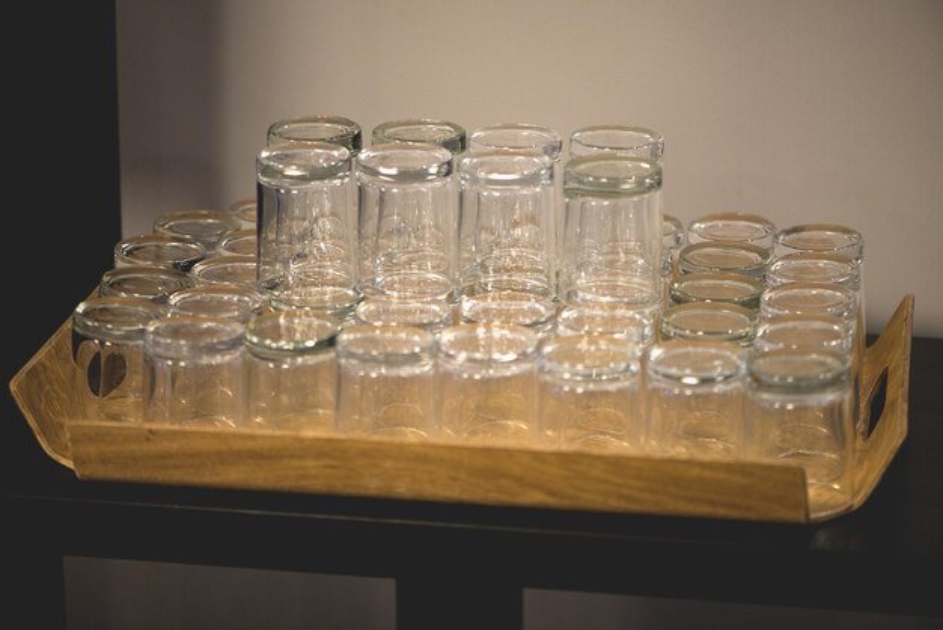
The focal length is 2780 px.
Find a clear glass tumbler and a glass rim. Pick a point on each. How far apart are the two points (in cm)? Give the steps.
Clear glass tumbler: pixel (306, 219), depth ≈ 199.1 cm
Glass rim: pixel (405, 162), depth ≈ 198.0 cm
Offset in the image plane ≈ 8.2 cm
Depth offset = 199.1 - 198.0 = 1.1 cm
Distance = sqrt(offset in the image plane^2 + depth offset^2) = sqrt(8.2^2 + 1.1^2) = 8.3 cm
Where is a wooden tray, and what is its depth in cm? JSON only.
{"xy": [448, 461], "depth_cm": 181.2}
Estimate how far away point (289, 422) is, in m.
1.895
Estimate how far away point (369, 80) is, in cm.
229.0
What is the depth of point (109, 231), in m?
2.234
